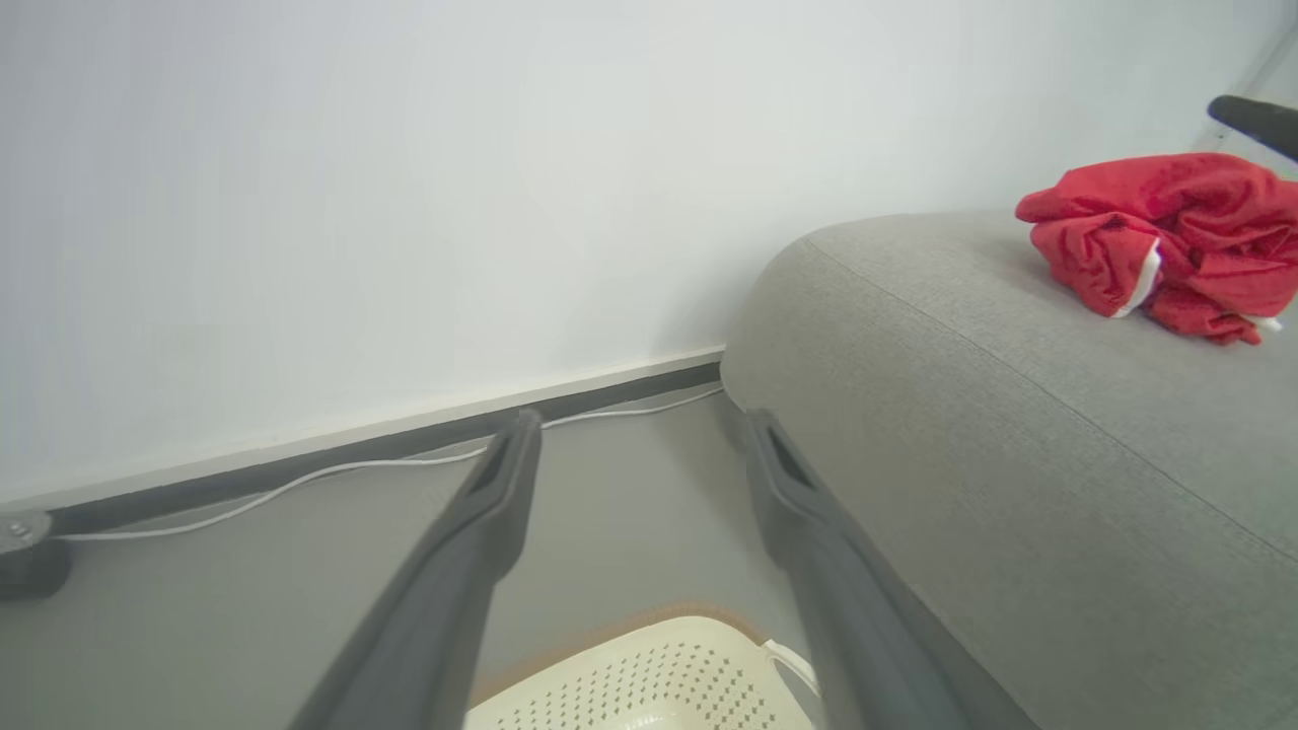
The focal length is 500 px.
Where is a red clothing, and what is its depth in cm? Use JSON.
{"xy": [1167, 237], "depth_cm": 39.3}
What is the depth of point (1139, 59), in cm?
90.6
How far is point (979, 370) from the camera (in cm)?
40.9
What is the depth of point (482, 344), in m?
0.640
